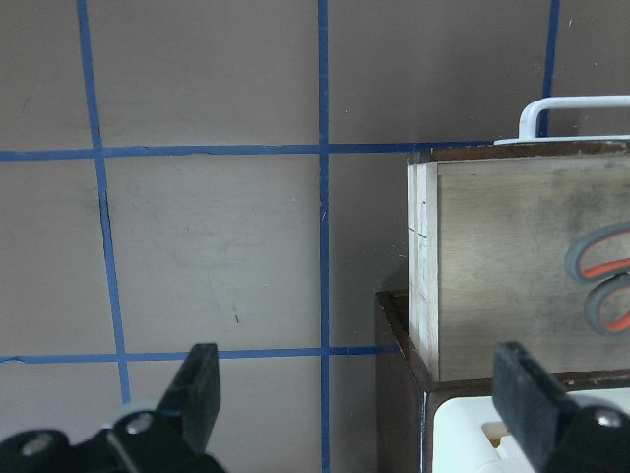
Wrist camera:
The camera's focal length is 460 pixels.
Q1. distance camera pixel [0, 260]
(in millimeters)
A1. 506 millimeters

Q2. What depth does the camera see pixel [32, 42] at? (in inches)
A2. 18.1 inches

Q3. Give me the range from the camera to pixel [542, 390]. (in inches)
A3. 4.3 inches

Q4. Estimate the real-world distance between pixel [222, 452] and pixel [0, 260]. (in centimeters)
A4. 34.0 centimeters

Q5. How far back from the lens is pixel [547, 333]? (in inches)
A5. 16.2 inches

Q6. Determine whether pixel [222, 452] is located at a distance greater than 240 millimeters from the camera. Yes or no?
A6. Yes

